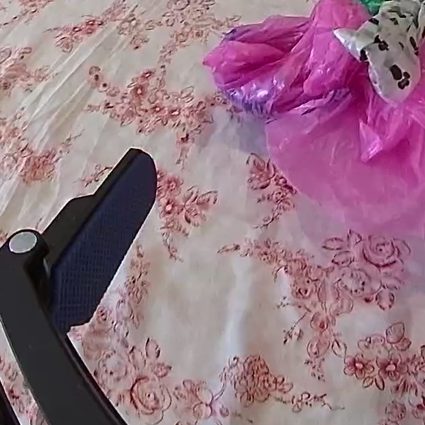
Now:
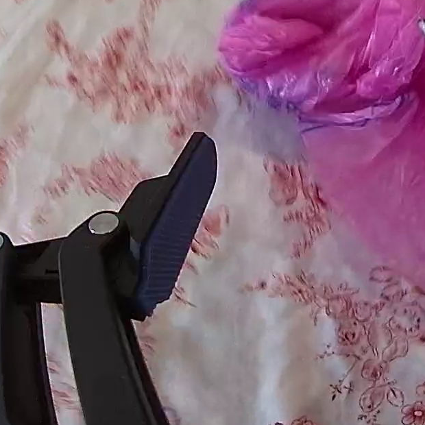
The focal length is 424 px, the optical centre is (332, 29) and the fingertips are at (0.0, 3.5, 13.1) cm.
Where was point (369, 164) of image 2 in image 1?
[307, 136]
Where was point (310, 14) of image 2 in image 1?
[273, 40]
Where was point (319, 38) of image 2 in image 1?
[279, 57]
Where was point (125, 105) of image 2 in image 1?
[146, 122]
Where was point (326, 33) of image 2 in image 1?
[285, 54]
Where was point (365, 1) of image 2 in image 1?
[311, 26]
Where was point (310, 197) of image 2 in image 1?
[280, 185]
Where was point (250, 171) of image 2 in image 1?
[235, 165]
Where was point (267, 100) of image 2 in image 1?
[245, 107]
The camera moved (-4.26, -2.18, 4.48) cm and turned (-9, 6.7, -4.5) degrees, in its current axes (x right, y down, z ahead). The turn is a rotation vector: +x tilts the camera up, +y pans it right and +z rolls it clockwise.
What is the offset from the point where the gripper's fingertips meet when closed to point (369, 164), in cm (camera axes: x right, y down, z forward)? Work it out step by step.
In image 1: (307, 136)
Lens distortion: small
Without the rotation = (307, 136) rotated by (9, -6.7, 4.5) degrees = (252, 64)
Disparity in x = 252 - 369 = -117 px
Pixels from centre = 252 - 332 = -80 px
Depth = (focal length * move right - pixels from centre * move ahead) / disparity = (424 * (-4.26) - (-80) * 4.48) / (-117) = (-1806.24 - (-358.4)) / (-117) = -1447.84 / (-117) = 12.4 cm
Right of the camera: about 1.1 cm
Down from the camera: about 4.1 cm
Offset = (right, down, depth) - fingertips = (1.1, 4.1, 12.4) - (0.0, 3.5, 13.1) = (1.1, 0.6, -0.7) cm
Would closing now pinch that exact spot? yes
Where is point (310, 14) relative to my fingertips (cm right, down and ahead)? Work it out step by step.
In image 1: (273, 40)
Lens distortion: small
Without the rotation = (273, 40) rotated by (9, -6.7, 4.5) degrees = (222, -34)
Disparity in x = 222 - 310 = -88 px
Pixels from centre = 222 - 332 = -110 px
Depth = (focal length * move right - pixels from centre * move ahead) / disparity = (424 * (-4.26) - (-110) * 4.48) / (-88) = (-1806.24 - (-492.8)) / (-88) = -1313.44 / (-88) = 14.9 cm
Right of the camera = (x - centre x) * depth / focal length = (310 - 332) * 14.9 / 424 = -0.8 cm
Down from the camera = (y - centre y) * depth / focal length = (14 - 29) * 14.9 / 424 = -0.5 cm
Offset = (right, down, depth) - fingertips = (-0.8, -0.5, 14.9) - (0.0, 3.5, 13.1) = (-0.8, -4.0, 1.8) cm
Would closing now pinch that exact spot? no
